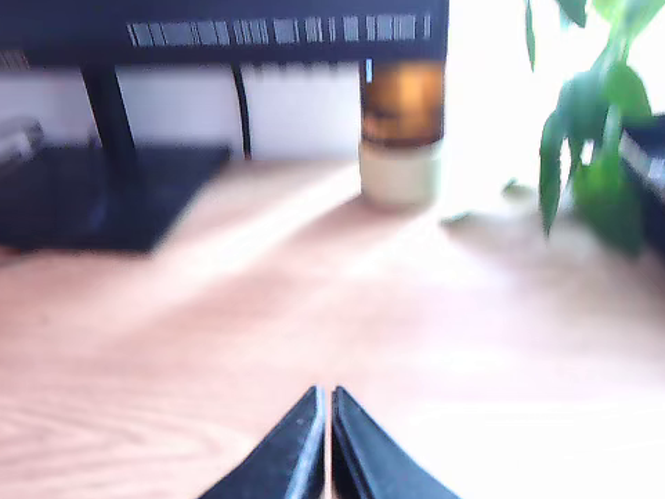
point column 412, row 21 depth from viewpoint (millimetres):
337
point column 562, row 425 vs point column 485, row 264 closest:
point column 562, row 425
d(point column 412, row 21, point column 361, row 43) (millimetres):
29
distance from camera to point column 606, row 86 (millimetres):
344
